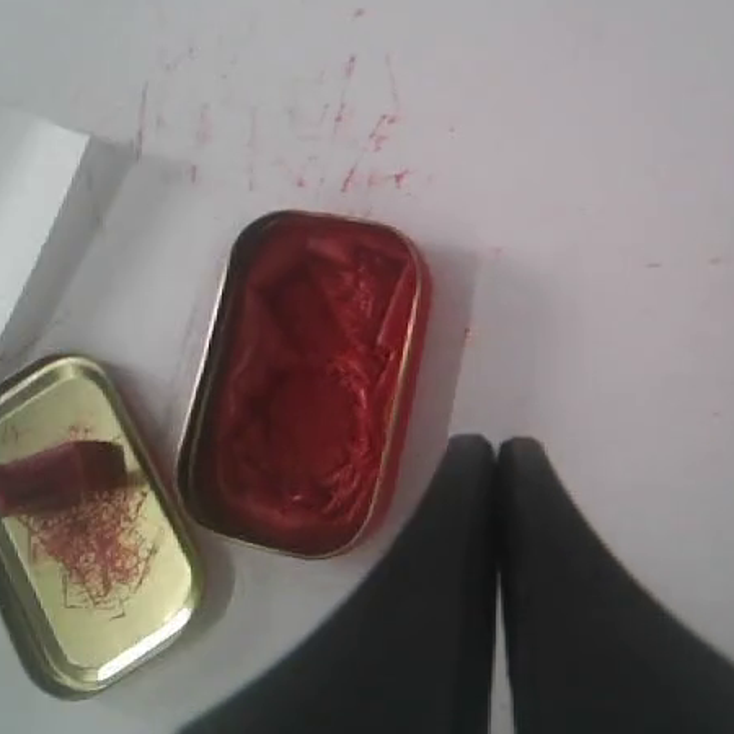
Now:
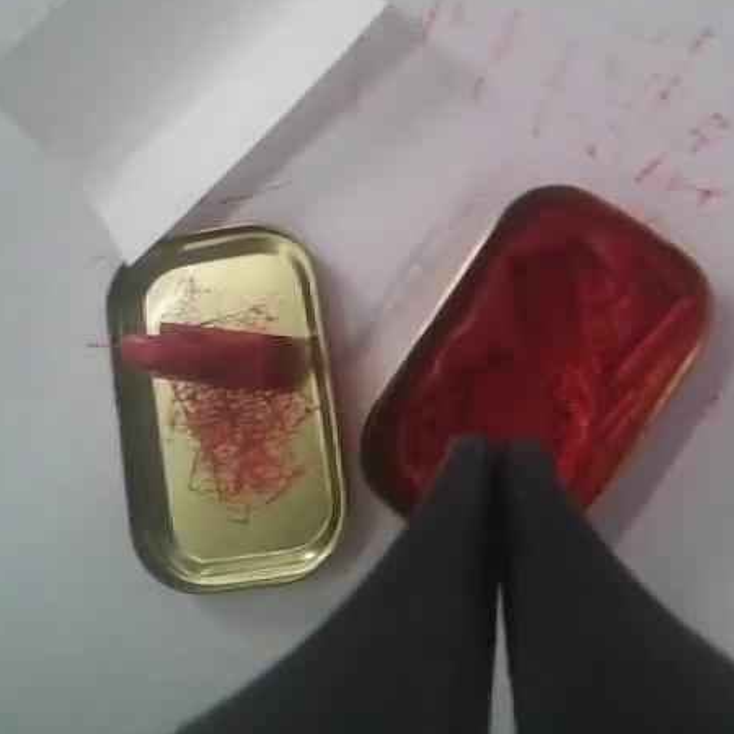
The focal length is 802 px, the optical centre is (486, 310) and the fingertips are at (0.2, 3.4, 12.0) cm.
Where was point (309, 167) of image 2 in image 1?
[79, 292]
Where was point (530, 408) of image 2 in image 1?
[319, 403]
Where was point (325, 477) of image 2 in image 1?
[175, 544]
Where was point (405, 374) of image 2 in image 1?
[204, 423]
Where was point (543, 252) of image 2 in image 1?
[284, 274]
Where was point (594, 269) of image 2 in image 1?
[331, 270]
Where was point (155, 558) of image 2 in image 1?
[55, 681]
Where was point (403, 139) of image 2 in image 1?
[148, 237]
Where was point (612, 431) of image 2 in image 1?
[389, 391]
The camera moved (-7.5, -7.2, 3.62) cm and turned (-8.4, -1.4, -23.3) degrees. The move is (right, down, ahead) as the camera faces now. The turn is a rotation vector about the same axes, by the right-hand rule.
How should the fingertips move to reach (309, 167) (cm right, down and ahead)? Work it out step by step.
Match in image 1: (79, 292)
Lens distortion: small
Corrected for the turn = (79, 292) rotated by (8.4, 1.4, 23.3) degrees = (156, 18)
Shift in x = 156 - 309 = -153 px
Pixels from centre = 156 - 486 = -330 px
Depth = (focal length * move right - pixels from centre * move ahead) / shift = (802 * (-7.5) - (-330) * 3.62) / (-153) = (-6015 - (-1194.6)) / (-153) = -4820.4 / (-153) = 31.5 cm
Right of the camera = (x - centre x) * depth / focal length = (309 - 486) * 31.5 / 802 = -7.0 cm
Down from the camera = (y - centre y) * depth / focal length = (167 - 310) * 31.5 / 802 = -5.6 cm
From the fingertips = (right, down, depth) - fingertips = (-7.0, -5.6, 31.5) - (0.2, 3.4, 12.0) = (-7.2, -9.0, 19.5) cm
Is that point where the fingertips would close? no
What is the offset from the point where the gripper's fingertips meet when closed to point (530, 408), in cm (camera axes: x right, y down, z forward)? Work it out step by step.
Match in image 1: (319, 403)
Lens distortion: small
Corrected for the turn = (319, 403) rotated by (8.4, 1.4, 23.3) degrees = (339, 219)
Shift in x = 339 - 530 = -191 px
Pixels from centre = 339 - 486 = -147 px
Depth = (focal length * move right - pixels from centre * move ahead) / shift = (802 * (-7.5) - (-147) * 3.62) / (-191) = (-6015 - (-532.14)) / (-191) = -5482.86 / (-191) = 28.7 cm
Right of the camera = (x - centre x) * depth / focal length = (530 - 486) * 28.7 / 802 = 1.6 cm
Down from the camera = (y - centre y) * depth / focal length = (408 - 310) * 28.7 / 802 = 3.5 cm
From the fingertips = (right, down, depth) - fingertips = (1.6, 3.5, 28.7) - (0.2, 3.4, 12.0) = (1.4, 0.1, 16.7) cm
Is that point where the fingertips would close? no
